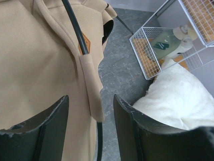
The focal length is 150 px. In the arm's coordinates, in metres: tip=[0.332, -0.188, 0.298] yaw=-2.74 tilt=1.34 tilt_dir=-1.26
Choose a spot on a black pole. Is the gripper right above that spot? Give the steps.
Black pole: pixel (77, 30)
Where the gripper would land: (91, 99)
Gap right in the picture ~ -0.026 m
Gap up in the picture ~ 0.054 m
Picture right, in the arm's axes = (cos(yaw), sin(yaw)) = (cos(-2.74), sin(-2.74)) = (-0.920, -0.391)
Picture up, in the arm's axes = (-sin(yaw), cos(yaw)) = (0.391, -0.920)
Move = gap right * picture right + gap up * picture up = -0.026 * (-0.920, -0.391) + 0.054 * (0.391, -0.920) = (0.045, -0.040) m
Target = tip + move = (0.332, -0.188) + (0.045, -0.040) = (0.377, -0.228) m
Distance to move = sqrt(0.045**2 + (-0.040)**2) = 0.060 m
Lined up (within 0.02 m)? 0.060 >= 0.02, so no
